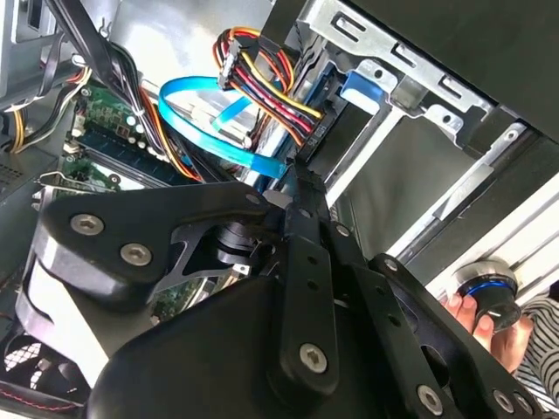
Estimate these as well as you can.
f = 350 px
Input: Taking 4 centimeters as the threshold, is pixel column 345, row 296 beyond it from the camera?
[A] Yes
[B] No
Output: A
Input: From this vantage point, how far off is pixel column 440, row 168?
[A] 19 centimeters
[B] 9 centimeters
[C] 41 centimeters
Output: A
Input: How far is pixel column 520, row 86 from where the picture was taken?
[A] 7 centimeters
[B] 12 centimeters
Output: B
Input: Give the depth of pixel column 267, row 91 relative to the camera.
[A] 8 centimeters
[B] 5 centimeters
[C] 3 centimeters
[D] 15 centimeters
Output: D
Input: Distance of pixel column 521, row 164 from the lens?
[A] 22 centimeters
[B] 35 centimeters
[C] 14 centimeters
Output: C
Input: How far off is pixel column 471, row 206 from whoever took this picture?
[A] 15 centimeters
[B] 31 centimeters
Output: A
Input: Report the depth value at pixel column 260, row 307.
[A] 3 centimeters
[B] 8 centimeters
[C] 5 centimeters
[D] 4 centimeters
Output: B
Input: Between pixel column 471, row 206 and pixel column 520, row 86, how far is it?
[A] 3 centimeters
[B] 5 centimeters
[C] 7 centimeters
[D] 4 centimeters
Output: B
